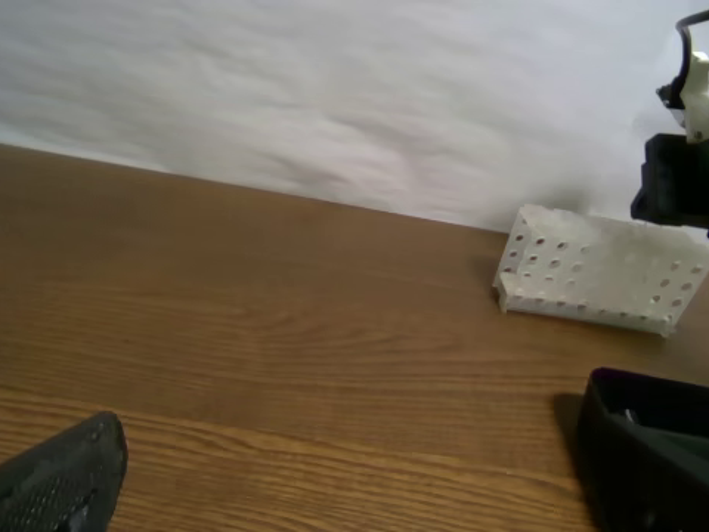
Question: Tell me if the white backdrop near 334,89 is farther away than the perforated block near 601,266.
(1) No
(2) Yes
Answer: 2

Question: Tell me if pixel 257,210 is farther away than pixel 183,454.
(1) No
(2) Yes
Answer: 2

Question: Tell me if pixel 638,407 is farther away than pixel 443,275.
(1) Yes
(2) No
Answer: 2

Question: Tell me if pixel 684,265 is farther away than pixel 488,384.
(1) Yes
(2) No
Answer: 1

